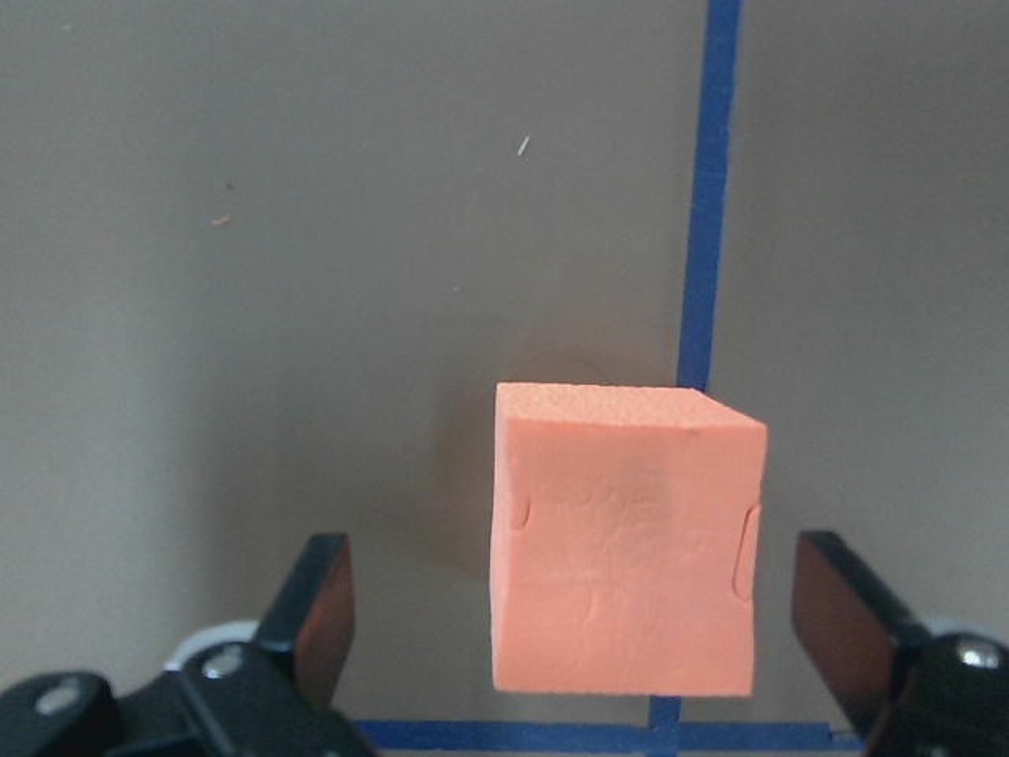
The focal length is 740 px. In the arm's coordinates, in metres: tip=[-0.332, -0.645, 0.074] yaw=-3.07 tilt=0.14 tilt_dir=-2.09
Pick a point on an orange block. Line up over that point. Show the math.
Orange block: at (628, 484)
Where the gripper would land: (569, 552)
Offset right in the image ~ 0.013 m
Offset up in the image ~ 0.015 m
Image right, in the arm's axes = (cos(yaw), sin(yaw)) = (cos(-3.07), sin(-3.07)) = (-0.997, -0.072)
Image up, in the arm's axes = (-sin(yaw), cos(yaw)) = (0.072, -0.997)
Move = offset right * image right + offset up * image up = 0.013 * (-0.997, -0.072) + 0.015 * (0.072, -0.997) = (-0.012, -0.016) m
New position = tip + move = (-0.332, -0.645) + (-0.012, -0.016) = (-0.344, -0.661) m
Length of the move = sqrt((-0.012)**2 + (-0.016)**2) = 0.02000 m
Lined up already (within 0.02 m)? 0.02000 >= 0.02, so no
